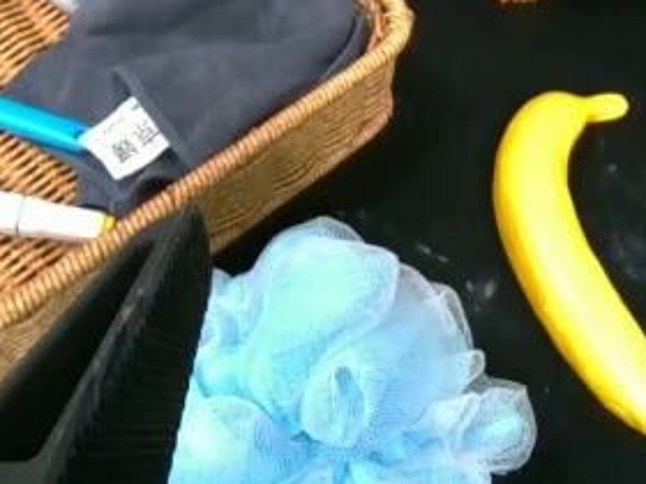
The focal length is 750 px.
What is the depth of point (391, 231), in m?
0.364
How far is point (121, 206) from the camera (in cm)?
31.6
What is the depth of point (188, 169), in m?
0.316
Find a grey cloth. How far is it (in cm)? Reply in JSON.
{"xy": [215, 26], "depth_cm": 33.8}
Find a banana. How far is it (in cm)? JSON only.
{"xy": [584, 314], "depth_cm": 33.1}
